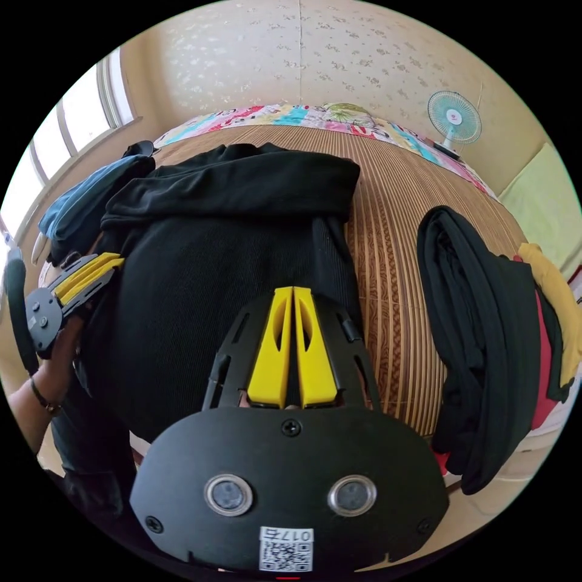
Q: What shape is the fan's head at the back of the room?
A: The fan's head is round.
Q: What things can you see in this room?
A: Clothes, a fan, a window, a striped mat, patterned fabric and two grippers
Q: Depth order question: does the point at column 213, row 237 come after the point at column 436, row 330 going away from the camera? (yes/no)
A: yes
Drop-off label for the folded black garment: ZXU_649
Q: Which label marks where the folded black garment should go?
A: ZXU_649
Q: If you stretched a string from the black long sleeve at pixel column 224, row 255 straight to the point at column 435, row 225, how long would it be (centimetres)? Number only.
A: 27.2
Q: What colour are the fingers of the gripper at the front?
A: Bright yellow
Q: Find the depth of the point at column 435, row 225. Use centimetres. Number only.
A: 16.5
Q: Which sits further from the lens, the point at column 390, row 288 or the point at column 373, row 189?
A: point at column 373, row 189
